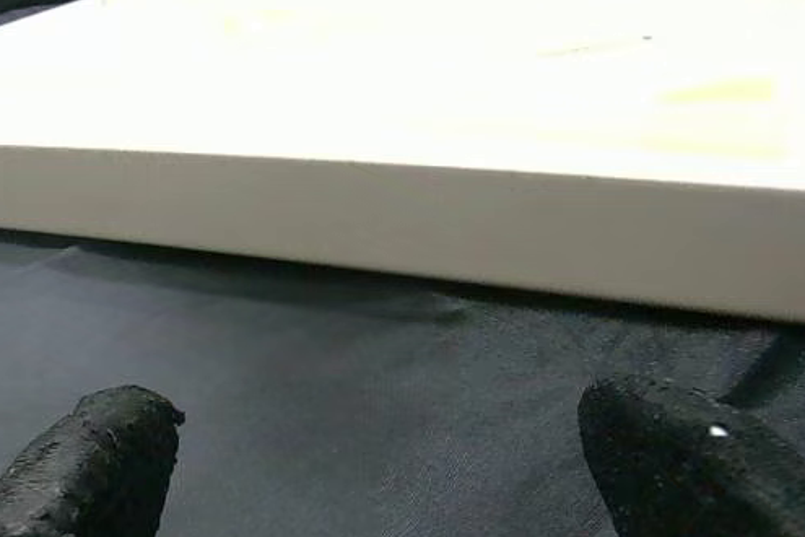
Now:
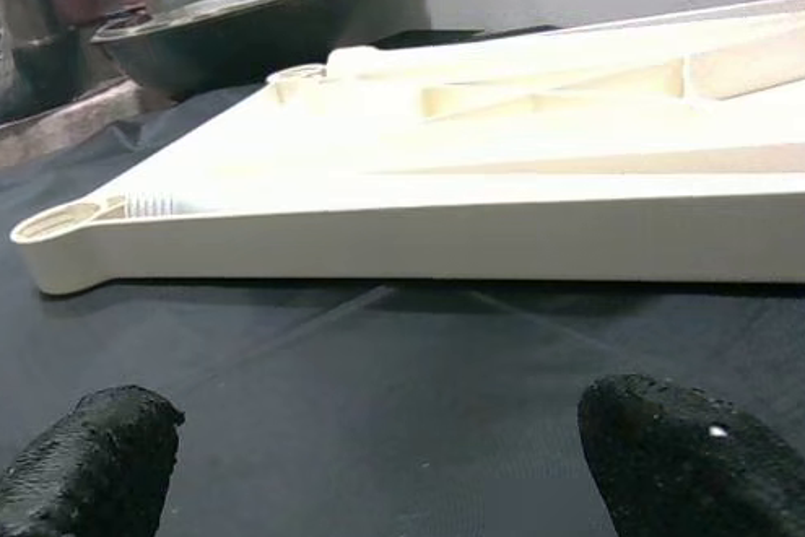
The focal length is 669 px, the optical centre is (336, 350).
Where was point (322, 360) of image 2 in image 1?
[49, 290]
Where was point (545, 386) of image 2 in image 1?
[274, 312]
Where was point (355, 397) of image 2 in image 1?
[71, 329]
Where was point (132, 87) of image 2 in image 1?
out of view
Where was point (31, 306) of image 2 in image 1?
out of view
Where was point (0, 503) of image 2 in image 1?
on the gripper
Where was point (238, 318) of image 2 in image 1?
out of view
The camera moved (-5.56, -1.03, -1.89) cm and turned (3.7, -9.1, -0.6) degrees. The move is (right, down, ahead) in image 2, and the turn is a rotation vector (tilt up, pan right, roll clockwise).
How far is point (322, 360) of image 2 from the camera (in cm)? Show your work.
In image 1: (49, 290)
Lens distortion: small
Without the rotation = (49, 290) rotated by (-3.7, 9.1, 0.6) degrees = (169, 333)
Disparity in x = 169 - 322 = -153 px
Pixels from centre = 169 - 336 = -167 px
Depth = (focal length × move right - pixels from centre × move ahead) / disparity = (669 × (-5.56) - (-167) × (-1.89)) / (-153) = (-3719.64 - 315.63) / (-153) = -4035.27 / (-153) = 26.4 cm
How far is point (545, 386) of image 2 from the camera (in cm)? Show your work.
In image 1: (274, 312)
Lens distortion: small
Without the rotation = (274, 312) rotated by (-3.7, 9.1, 0.6) degrees = (381, 355)
Disparity in x = 381 - 545 = -164 px
Pixels from centre = 381 - 336 = 45 px
Depth = (focal length × move right - pixels from centre × move ahead) / disparity = (669 × (-5.56) - 45 × (-1.89)) / (-164) = (-3719.64 - (-85.05)) / (-164) = -3634.59 / (-164) = 22.2 cm
